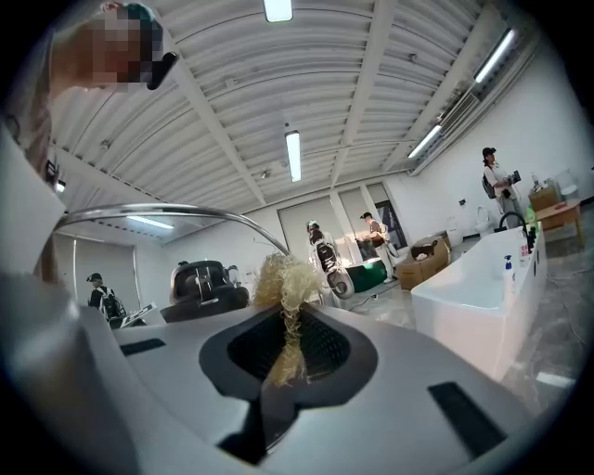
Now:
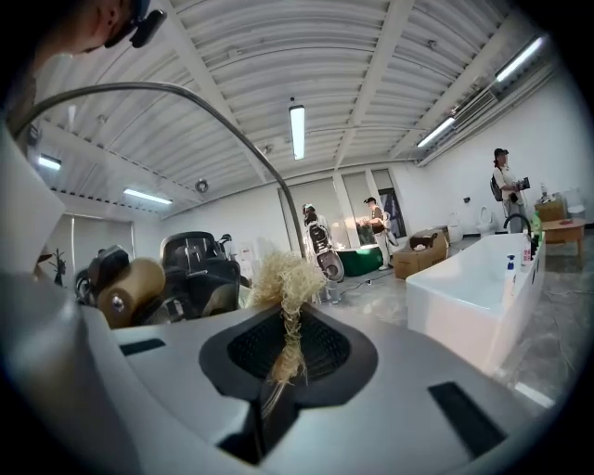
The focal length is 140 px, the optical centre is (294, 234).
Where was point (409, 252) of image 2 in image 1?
[412, 263]
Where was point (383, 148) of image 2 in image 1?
[376, 163]
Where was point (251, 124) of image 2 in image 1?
[250, 151]
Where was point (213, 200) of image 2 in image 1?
[215, 224]
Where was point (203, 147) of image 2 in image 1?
[204, 174]
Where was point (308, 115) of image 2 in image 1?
[303, 139]
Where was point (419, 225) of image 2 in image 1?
[418, 234]
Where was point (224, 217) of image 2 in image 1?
[225, 241]
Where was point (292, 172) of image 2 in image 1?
[291, 193]
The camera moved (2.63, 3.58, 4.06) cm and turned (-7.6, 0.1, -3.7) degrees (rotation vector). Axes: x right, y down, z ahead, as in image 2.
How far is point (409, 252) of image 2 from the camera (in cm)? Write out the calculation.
Same point in image 1: (412, 263)
Lens distortion: too large to triangulate
Estimated depth ≈ 178.6 cm
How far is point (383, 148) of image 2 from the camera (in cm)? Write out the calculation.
Same point in image 1: (376, 163)
Lens distortion: too large to triangulate
Estimated depth ≈ 307.6 cm
